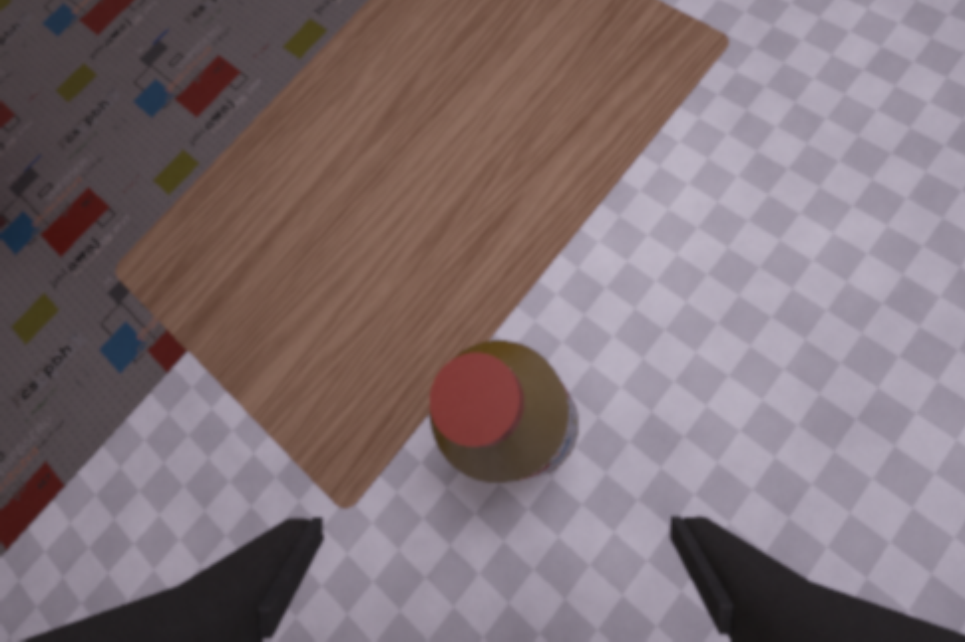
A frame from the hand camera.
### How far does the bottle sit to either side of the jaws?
0.2 cm left.

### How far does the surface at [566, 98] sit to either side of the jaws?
4.4 cm right.

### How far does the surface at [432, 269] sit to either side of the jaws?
4.0 cm left.

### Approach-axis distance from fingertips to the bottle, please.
6.9 cm.

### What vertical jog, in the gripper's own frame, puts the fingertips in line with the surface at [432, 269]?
2.9 cm up.

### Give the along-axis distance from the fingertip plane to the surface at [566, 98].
27.2 cm.

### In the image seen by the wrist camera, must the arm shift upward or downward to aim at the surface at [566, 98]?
Up.

